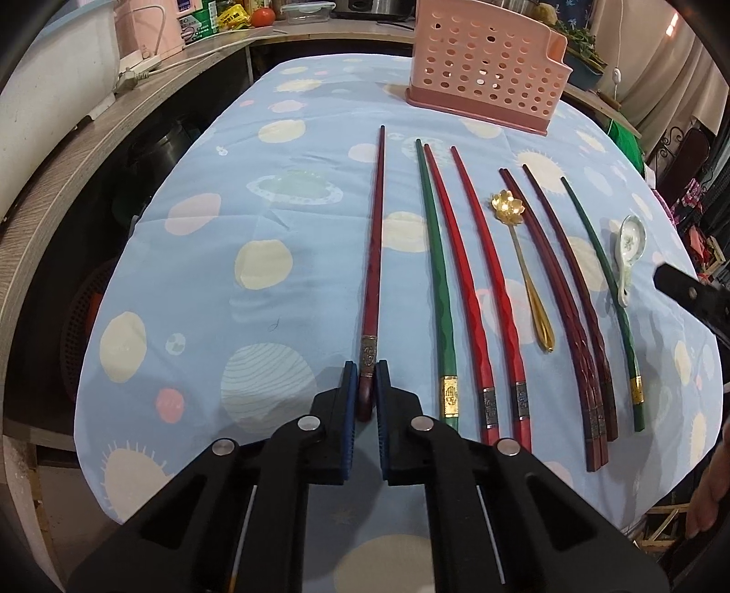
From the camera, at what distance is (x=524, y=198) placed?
0.19 meters

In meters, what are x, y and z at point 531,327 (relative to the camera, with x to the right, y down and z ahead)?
(0.096, 0.018, 0.142)

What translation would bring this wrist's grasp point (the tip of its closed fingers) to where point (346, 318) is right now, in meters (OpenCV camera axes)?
(-0.010, -0.024, 0.011)

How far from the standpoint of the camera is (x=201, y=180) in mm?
191

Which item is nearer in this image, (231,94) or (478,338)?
(478,338)

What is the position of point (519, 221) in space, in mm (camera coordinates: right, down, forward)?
(114, -55, 180)

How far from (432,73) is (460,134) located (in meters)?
0.08

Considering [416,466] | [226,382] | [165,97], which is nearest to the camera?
[416,466]

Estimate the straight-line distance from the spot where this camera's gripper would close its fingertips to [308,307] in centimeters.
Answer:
4.3

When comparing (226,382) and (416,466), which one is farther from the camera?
(226,382)

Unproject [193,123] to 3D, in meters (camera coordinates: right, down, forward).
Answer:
(-0.361, -0.360, 0.421)

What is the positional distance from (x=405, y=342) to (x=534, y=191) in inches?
7.23

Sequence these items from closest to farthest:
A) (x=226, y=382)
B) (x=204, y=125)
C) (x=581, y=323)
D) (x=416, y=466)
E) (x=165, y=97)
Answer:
(x=416, y=466)
(x=226, y=382)
(x=581, y=323)
(x=165, y=97)
(x=204, y=125)

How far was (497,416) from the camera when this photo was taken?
0.388ft

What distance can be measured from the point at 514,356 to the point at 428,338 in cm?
4.9

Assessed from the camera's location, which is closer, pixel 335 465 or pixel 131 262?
pixel 335 465

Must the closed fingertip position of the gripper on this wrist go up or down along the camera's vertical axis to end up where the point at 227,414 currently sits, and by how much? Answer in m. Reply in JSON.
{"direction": "down", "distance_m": 0.022}

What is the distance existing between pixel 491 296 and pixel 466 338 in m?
0.03

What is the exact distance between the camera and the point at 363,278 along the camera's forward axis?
0.502 ft

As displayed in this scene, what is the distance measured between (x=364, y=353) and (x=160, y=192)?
22.5 cm

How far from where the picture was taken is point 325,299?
0.15 m

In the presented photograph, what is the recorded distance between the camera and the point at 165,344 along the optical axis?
0.13 meters

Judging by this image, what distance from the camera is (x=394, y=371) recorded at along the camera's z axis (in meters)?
0.13

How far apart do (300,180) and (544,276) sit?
18.3 centimetres

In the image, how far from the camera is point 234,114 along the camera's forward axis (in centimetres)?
25.1

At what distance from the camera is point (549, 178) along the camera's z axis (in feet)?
0.70

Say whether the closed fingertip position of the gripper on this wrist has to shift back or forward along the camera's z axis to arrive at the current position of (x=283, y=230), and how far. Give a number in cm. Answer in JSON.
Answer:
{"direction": "forward", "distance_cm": 3.6}
